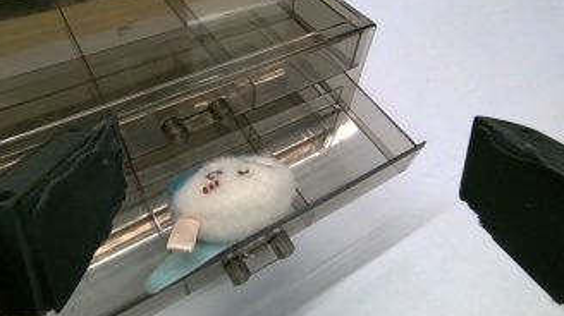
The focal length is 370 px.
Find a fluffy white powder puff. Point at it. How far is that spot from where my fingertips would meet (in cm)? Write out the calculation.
Where the fingertips would meet: at (301, 135), depth ≈ 11.2 cm
Fluffy white powder puff: at (236, 193), depth ≈ 16.7 cm
Forward = object depth - fingertip depth = 16.7 - 11.2 = 5.5 cm
Right of the fingertips ≈ -2.4 cm
Down from the fingertips ≈ 2.7 cm
Distance = sqrt(forward^2 + right^2 + down^2) = sqrt(5.5^2 + (-2.4)^2 + 2.7^2) = 6.6 cm
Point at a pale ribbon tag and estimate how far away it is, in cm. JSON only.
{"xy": [183, 236], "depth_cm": 15.5}
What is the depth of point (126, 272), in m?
0.22
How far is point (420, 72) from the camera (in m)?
0.35
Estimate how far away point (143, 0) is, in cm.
25.2
